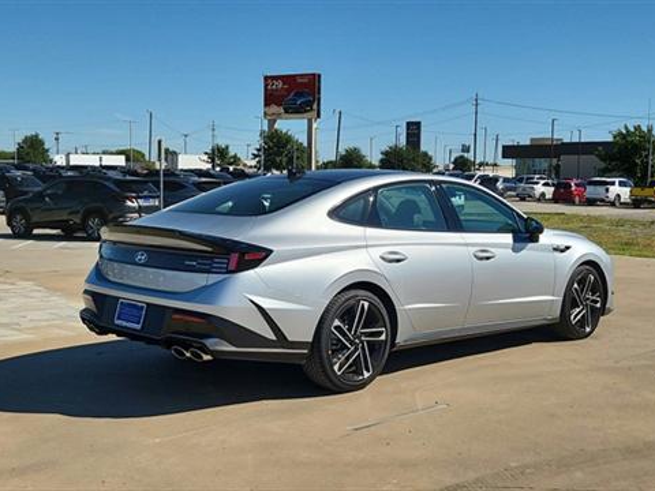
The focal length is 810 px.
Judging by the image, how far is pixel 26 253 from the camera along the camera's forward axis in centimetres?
1575

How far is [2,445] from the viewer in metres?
4.58

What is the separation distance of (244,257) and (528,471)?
2.07 metres

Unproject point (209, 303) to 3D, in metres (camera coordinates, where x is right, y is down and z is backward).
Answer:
(-0.70, 0.35, -4.89)

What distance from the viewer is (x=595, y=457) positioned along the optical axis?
434 cm

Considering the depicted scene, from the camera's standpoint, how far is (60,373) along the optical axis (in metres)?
6.13

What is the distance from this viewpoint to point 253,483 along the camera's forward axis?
3996 mm

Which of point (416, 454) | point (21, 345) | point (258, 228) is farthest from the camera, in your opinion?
point (21, 345)

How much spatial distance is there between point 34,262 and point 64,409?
9.22 m

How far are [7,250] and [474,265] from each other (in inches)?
498

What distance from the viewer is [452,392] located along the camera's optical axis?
220 inches

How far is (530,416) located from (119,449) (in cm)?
247

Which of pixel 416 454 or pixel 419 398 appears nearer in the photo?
pixel 416 454

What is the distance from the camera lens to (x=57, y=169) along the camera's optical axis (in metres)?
53.7

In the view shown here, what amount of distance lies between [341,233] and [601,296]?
3255mm

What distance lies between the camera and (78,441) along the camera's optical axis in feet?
15.2

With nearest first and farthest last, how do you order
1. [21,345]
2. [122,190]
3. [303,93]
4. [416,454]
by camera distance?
[416,454], [21,345], [122,190], [303,93]

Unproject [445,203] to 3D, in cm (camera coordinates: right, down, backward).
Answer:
(92, -32, -629)

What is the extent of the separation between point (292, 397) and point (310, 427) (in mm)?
634

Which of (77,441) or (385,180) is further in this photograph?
(385,180)

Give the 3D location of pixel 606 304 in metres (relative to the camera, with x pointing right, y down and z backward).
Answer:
(2.65, 0.56, -7.59)

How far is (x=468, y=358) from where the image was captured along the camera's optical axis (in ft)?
21.7

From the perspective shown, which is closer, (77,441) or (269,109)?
(77,441)
